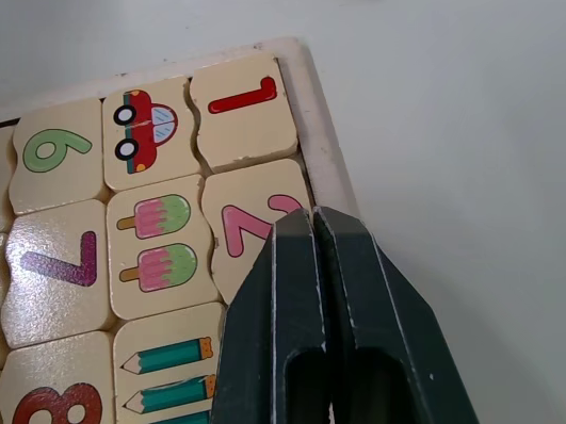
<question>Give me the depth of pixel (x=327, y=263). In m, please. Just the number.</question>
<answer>0.084</answer>
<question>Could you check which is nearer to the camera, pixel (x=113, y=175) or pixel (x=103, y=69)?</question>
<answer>pixel (x=113, y=175)</answer>
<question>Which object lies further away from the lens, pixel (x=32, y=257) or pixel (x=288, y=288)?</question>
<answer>pixel (x=32, y=257)</answer>
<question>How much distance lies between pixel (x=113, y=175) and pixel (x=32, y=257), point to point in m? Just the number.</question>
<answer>0.030</answer>
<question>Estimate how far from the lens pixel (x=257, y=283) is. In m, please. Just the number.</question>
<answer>0.075</answer>
